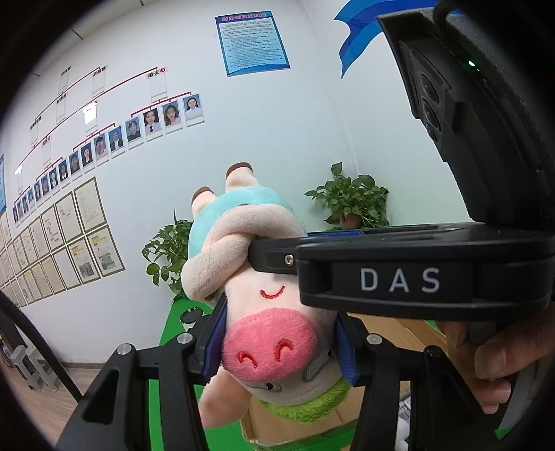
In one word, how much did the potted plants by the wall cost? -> Unknown
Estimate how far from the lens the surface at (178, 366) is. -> approx. 6.3 cm
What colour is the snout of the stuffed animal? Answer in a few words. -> Bright pink
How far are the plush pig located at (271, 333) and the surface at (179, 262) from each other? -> approx. 94.0 cm
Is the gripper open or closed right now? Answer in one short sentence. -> It is closed around a soft toy.
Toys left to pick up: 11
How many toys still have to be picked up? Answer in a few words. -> 11 toys
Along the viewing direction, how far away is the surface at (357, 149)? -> approx. 115.2 cm
